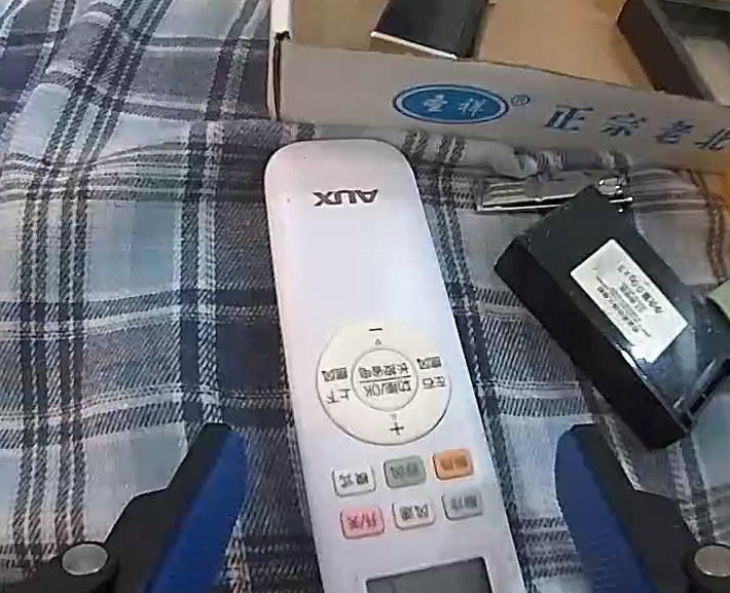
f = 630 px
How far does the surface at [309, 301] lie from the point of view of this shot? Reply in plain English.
The estimated depth of the surface at [309, 301] from the camera is 0.145 m.
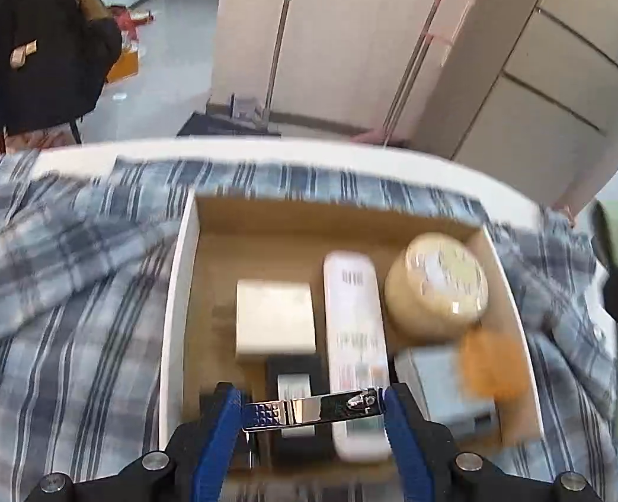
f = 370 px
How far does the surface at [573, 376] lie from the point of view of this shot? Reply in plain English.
The estimated depth of the surface at [573, 376] from the camera is 0.245 m.
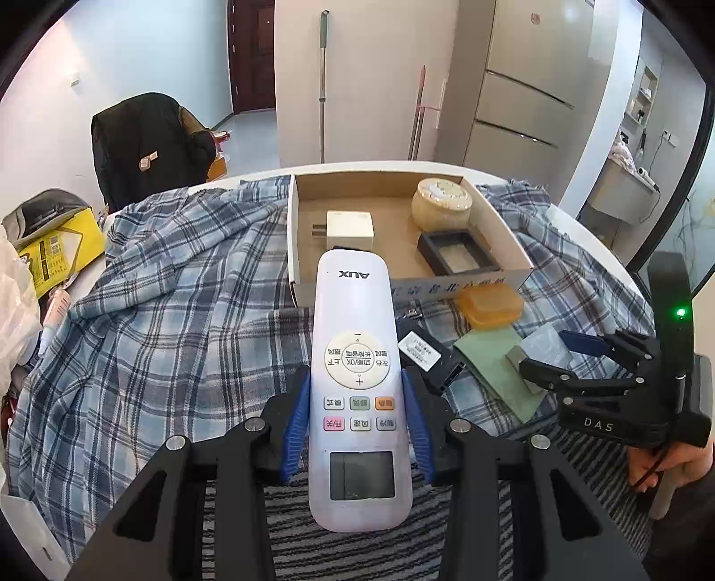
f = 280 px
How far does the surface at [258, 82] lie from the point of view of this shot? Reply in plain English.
The estimated depth of the surface at [258, 82] from the camera is 2.819 m.
